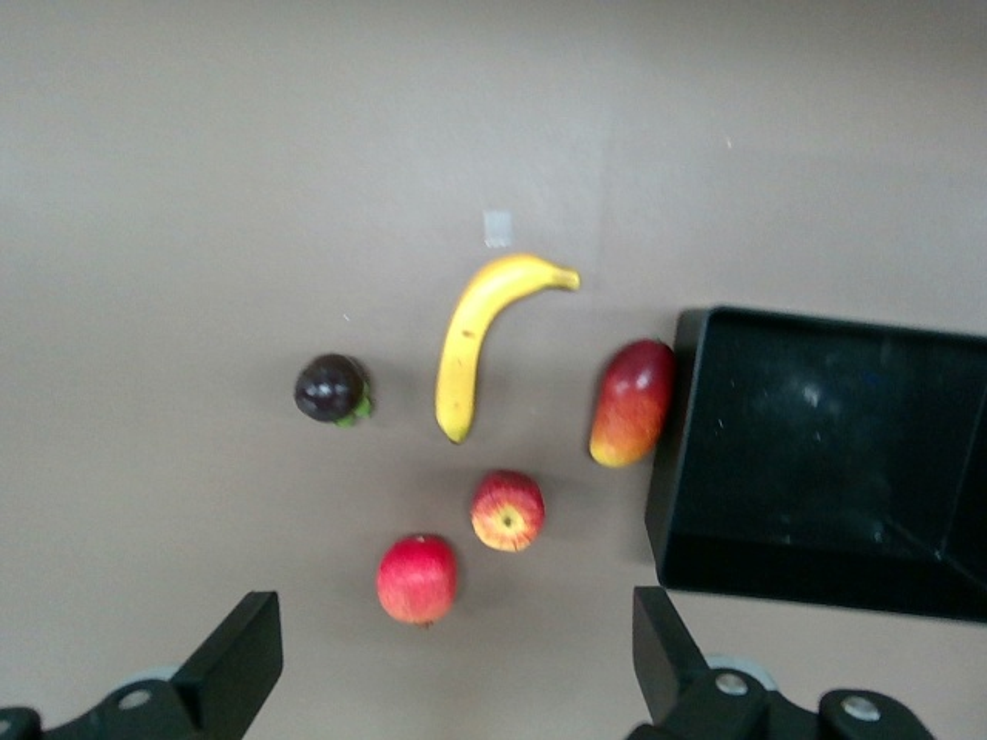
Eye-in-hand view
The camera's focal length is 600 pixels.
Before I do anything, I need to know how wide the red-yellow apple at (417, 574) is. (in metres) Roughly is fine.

0.07 m.

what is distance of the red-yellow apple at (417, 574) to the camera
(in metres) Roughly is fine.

0.54 m.

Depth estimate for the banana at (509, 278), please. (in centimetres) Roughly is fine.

52 cm.

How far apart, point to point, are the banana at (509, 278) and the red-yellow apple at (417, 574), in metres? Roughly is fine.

0.28 m.

